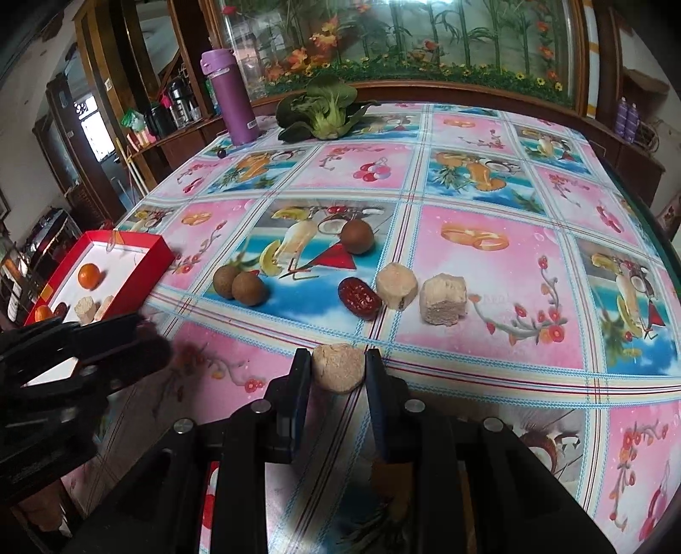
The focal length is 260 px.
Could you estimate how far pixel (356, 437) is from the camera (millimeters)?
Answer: Around 107 mm
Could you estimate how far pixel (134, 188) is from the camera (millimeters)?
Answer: Around 1570 mm
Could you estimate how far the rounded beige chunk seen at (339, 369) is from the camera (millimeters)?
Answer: Around 114 mm
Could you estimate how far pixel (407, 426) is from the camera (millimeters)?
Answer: Around 72 mm
